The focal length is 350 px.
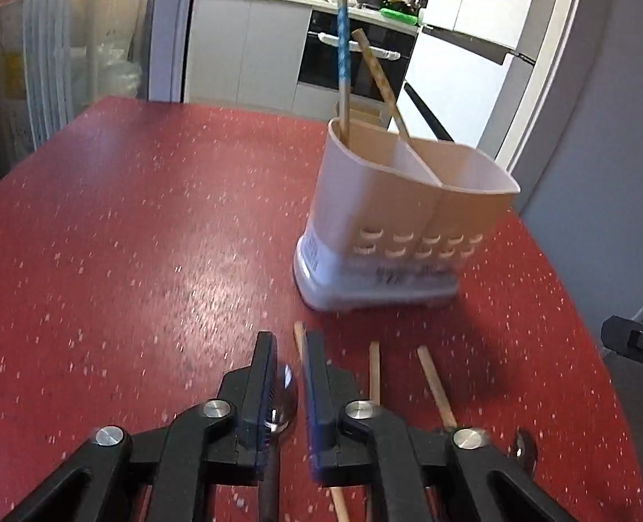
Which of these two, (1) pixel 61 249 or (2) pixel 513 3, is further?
(2) pixel 513 3

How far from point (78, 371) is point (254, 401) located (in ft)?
0.757

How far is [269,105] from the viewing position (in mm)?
2006

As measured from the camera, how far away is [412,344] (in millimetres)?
333

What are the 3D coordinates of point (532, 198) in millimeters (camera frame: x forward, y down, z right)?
(664, -133, 473)

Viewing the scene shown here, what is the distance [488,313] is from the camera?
0.392 m

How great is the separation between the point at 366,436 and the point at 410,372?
252mm

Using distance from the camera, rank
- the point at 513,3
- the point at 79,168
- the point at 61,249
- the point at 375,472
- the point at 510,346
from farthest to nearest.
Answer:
the point at 513,3, the point at 79,168, the point at 510,346, the point at 61,249, the point at 375,472

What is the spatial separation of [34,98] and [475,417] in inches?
44.58

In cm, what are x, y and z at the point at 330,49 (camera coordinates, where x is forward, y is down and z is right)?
(175.2, -121.8, 7.3)

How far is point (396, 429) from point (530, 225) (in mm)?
785

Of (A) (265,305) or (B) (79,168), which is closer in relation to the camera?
(A) (265,305)

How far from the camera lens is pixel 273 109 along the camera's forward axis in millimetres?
2022

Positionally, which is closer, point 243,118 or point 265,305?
point 265,305

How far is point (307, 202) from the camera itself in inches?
18.35

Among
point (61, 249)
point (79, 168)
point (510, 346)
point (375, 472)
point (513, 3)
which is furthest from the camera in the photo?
point (513, 3)

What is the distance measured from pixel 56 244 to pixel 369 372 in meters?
0.354

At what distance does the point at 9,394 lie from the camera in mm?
180

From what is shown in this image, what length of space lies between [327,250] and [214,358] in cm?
14.0

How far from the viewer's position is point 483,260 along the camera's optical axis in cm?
47.4

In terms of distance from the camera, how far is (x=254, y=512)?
0.190 meters

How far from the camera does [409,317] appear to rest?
0.360 meters

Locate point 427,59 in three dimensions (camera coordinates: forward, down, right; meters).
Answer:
(1.105, -0.746, 0.414)
